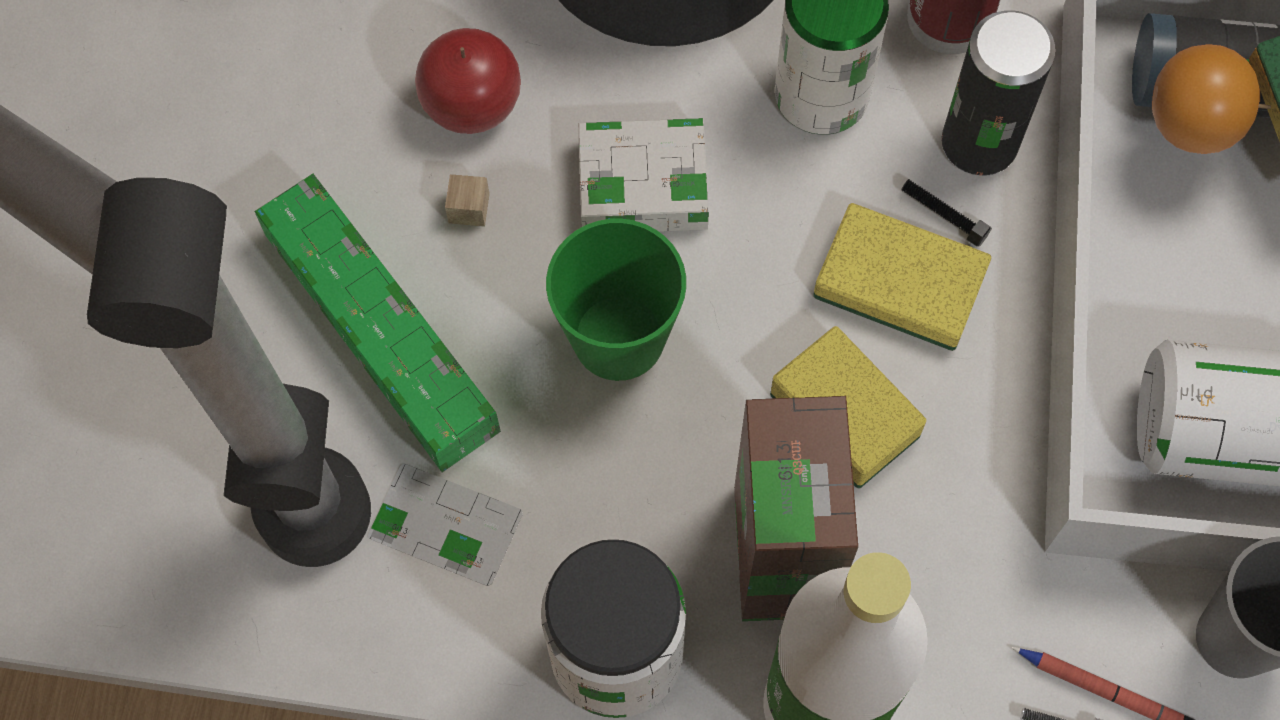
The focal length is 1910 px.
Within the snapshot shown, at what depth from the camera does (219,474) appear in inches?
48.32

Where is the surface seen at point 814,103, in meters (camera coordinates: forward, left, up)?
(1.268, -0.116, 0.171)

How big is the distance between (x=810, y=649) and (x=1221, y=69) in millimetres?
489

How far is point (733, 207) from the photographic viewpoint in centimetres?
129.2

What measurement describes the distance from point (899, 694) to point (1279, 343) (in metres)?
0.431

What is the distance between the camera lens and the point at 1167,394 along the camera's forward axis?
45.48 inches

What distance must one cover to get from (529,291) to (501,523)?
161mm

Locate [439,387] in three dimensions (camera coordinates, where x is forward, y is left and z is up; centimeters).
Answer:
(120.6, 12.7, -1.7)

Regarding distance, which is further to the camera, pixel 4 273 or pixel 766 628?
pixel 4 273

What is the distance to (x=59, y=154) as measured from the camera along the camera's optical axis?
0.894 meters

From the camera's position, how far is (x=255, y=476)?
3.468 feet

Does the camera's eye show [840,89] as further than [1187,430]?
Yes

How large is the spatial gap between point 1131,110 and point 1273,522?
11.84 inches

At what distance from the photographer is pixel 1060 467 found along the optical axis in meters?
1.179

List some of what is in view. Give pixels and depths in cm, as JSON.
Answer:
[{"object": "cup", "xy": [1253, 611], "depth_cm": 118.6}, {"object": "sponge", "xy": [868, 400], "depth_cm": 120.7}]

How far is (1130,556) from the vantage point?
119.3 cm

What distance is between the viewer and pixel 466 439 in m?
1.205
